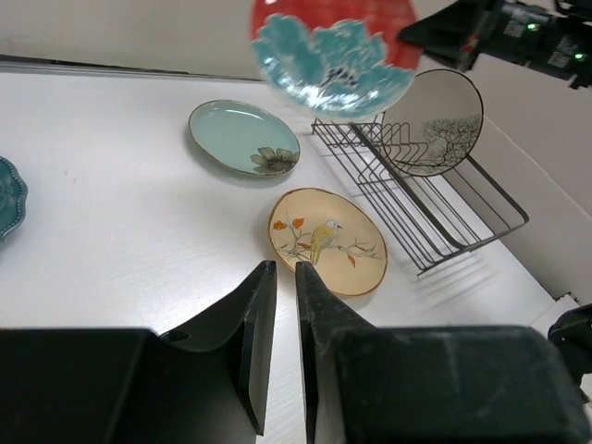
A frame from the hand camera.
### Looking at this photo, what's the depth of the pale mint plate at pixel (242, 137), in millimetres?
644

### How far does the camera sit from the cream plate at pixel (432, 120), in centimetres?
71.8

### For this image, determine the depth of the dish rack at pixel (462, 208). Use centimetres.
80.8

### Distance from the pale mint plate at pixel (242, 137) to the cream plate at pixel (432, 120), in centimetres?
37.7

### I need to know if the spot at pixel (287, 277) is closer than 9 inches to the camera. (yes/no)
No.

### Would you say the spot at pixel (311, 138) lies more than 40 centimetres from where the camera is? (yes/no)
Yes.

